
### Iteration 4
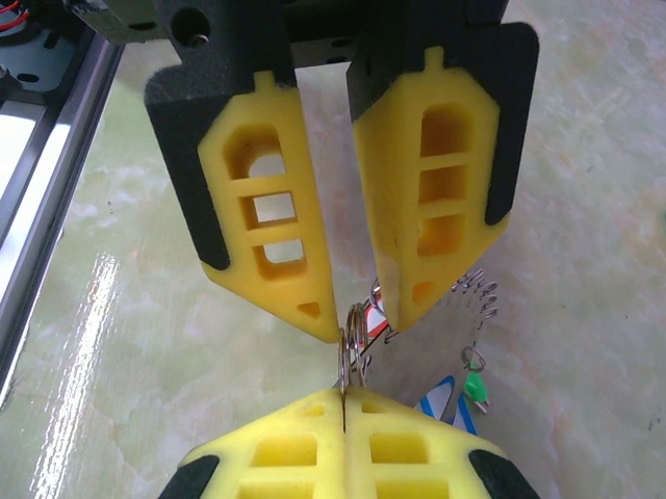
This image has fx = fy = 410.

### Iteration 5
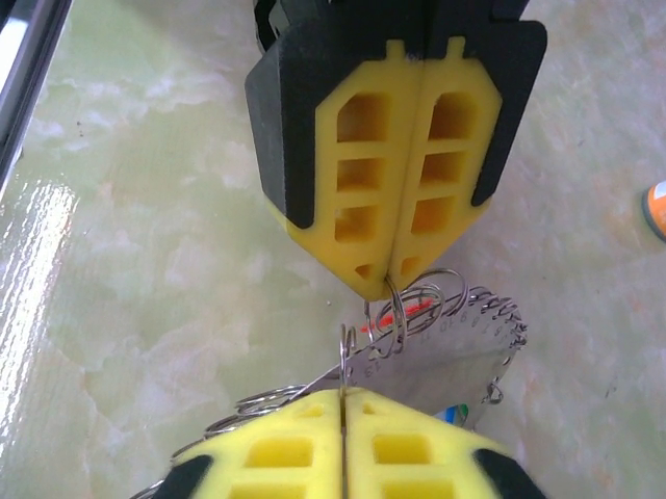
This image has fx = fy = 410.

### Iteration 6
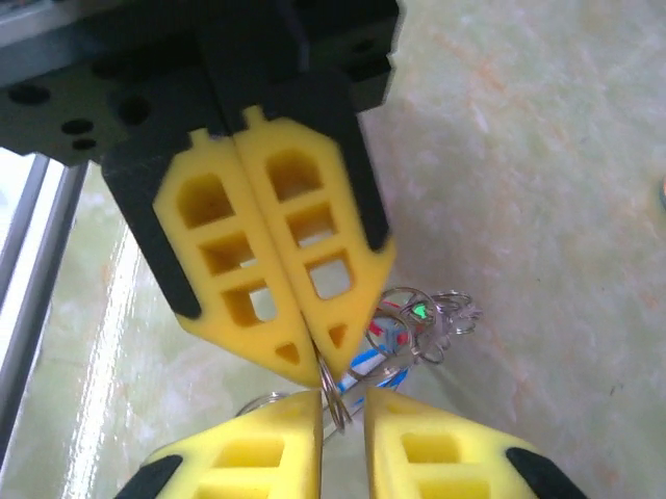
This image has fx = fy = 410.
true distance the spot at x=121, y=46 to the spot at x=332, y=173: 4.6 centimetres
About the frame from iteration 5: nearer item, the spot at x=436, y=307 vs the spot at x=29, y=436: the spot at x=436, y=307
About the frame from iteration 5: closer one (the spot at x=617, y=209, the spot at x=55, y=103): the spot at x=55, y=103
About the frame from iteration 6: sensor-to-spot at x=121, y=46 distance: 7.5 centimetres
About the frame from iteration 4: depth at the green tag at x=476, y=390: 20.9 centimetres
